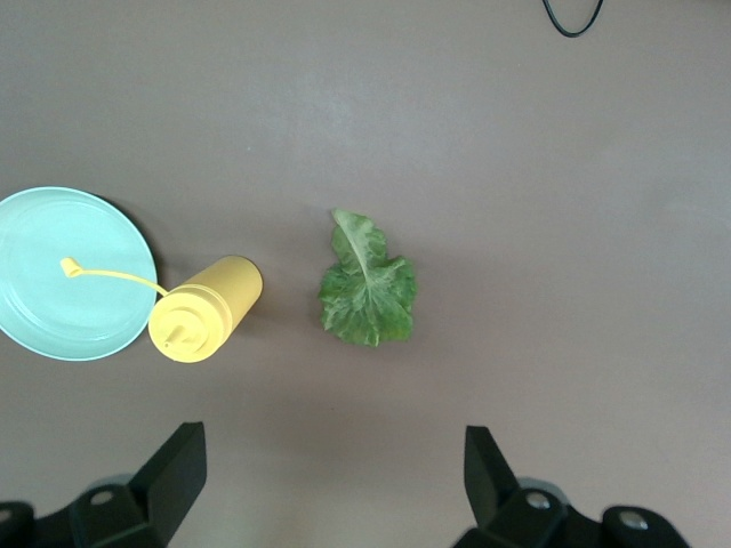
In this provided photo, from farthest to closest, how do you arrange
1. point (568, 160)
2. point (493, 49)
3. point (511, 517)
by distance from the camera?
point (568, 160), point (493, 49), point (511, 517)

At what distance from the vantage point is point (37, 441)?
55.6cm

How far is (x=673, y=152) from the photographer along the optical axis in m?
0.507

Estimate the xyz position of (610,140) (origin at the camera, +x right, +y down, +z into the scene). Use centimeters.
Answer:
(27.7, -15.5, 50.1)

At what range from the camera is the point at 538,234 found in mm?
523

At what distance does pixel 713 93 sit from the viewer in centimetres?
49.4

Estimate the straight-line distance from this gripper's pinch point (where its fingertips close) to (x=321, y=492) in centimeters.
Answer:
48.9

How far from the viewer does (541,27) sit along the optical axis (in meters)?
0.471

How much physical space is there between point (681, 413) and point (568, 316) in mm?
222

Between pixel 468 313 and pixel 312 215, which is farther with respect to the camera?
pixel 468 313

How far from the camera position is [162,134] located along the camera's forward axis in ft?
1.576

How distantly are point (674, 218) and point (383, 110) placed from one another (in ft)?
1.218

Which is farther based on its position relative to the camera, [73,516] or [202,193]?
[202,193]

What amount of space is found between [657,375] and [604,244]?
0.643 ft

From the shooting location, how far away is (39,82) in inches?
18.25

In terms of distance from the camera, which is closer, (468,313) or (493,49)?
(493,49)

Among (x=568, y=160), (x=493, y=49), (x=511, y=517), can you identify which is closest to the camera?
(x=511, y=517)

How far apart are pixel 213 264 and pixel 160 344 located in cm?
13.8

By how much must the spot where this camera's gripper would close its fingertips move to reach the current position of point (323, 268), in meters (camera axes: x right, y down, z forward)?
(-0.042, -0.068, 0.359)

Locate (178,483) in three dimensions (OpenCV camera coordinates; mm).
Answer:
(-56, 61, 128)

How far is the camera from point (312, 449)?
0.576 meters

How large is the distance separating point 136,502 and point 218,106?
1.474 ft

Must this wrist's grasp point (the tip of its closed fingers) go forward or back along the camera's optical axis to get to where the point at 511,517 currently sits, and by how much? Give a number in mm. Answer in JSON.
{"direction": "back", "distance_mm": 64}

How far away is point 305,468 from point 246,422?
0.331 feet

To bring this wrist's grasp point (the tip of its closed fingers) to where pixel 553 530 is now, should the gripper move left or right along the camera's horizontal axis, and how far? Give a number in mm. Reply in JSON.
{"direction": "right", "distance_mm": 51}

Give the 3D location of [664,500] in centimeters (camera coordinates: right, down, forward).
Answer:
(41.9, 31.8, 62.0)

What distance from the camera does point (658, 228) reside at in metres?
0.527
